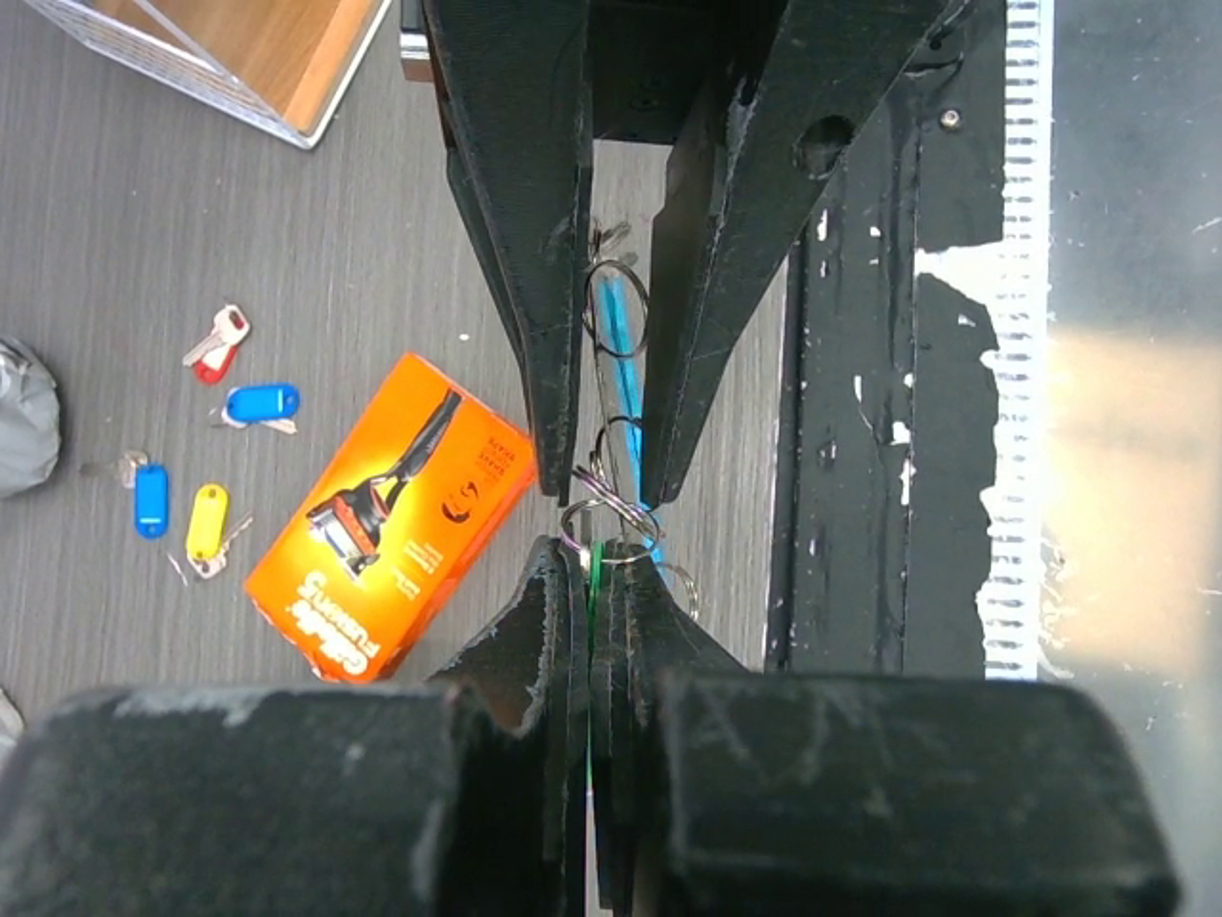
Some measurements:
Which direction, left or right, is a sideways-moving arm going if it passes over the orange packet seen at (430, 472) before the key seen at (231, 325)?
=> Left.
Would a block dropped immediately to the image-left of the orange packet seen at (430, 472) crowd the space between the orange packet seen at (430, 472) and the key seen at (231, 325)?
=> Yes.
